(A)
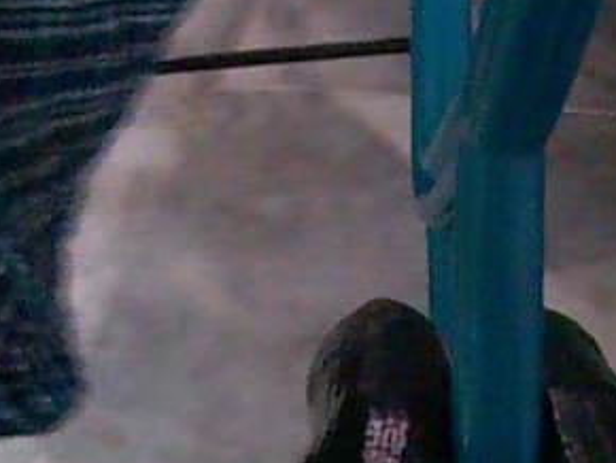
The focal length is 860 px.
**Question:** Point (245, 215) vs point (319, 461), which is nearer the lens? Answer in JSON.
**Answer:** {"result": "point (319, 461)"}

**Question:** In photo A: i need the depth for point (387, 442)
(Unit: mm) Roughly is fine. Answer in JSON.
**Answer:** {"result_mm": 64}

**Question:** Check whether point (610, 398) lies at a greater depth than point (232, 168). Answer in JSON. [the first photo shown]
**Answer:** {"result": false}

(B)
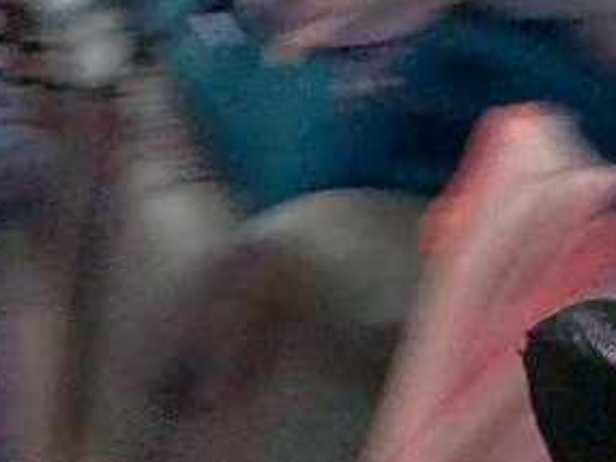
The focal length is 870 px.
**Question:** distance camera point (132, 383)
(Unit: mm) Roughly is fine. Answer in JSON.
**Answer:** {"result_mm": 845}

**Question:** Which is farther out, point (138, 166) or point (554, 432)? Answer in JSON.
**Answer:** {"result": "point (138, 166)"}

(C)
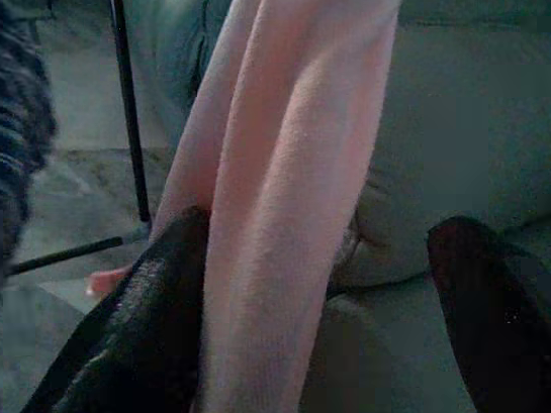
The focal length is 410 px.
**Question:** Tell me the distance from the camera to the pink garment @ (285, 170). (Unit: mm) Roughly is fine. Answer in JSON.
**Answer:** {"result_mm": 67}

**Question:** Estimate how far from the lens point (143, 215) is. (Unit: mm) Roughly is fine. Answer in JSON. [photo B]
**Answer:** {"result_mm": 883}

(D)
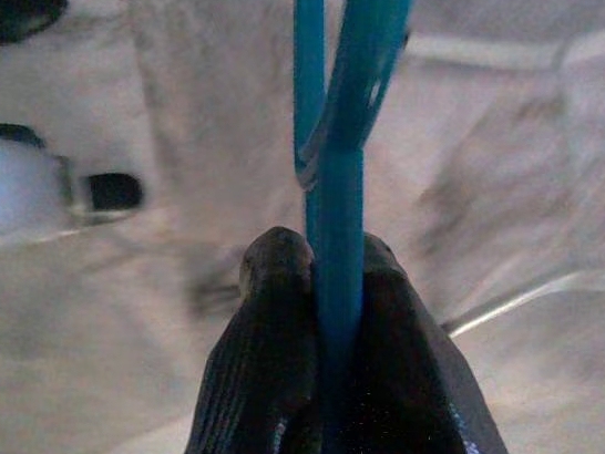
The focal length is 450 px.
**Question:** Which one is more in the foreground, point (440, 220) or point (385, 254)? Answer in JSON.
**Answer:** {"result": "point (385, 254)"}

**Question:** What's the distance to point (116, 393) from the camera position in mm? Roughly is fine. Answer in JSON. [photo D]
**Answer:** {"result_mm": 636}

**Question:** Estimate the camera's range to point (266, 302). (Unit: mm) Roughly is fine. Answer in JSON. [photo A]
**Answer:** {"result_mm": 794}

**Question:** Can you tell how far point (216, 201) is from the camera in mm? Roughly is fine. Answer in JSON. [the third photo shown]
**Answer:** {"result_mm": 73}

